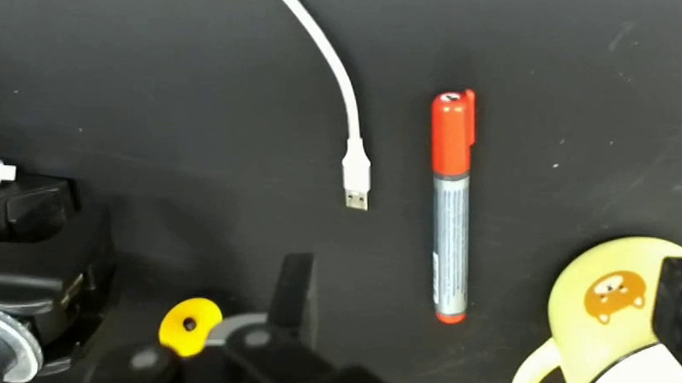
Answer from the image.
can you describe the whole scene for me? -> a dark, slightly scuffed surface has a white usb cable coming in from the top and a marker lying to the right of it. at the lower right there's a yellow thing with a cartoon animal face on it, partly cut off by the edge. black mechanical parts show along the left and bottom, with a small yellow round piece among them.
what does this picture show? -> it's a view down onto a dark surface with a marker, the end of a usb cable and a yellow item with a cartoon animal on it, plus some black mechanical parts at the edges.
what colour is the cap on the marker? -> it's red.
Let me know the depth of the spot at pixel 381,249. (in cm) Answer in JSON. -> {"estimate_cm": 34.7}
